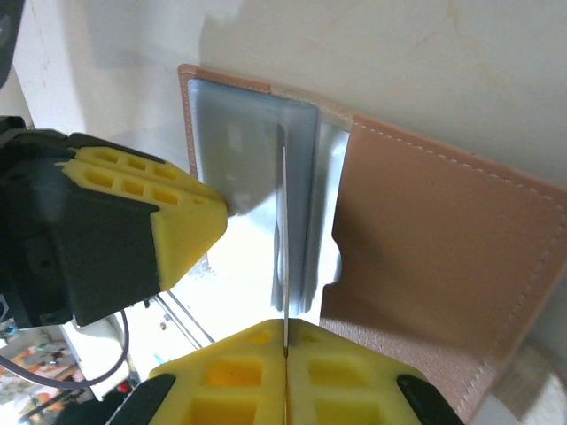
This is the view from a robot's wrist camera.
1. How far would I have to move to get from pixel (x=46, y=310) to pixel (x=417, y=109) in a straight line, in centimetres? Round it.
15 centimetres
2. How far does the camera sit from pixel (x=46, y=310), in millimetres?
134 millimetres
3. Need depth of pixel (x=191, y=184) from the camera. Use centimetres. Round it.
15 centimetres
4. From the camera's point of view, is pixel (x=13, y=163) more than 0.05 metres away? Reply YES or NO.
YES
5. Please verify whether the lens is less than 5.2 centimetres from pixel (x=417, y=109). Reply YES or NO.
NO
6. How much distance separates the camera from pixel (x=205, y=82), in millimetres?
143 millimetres
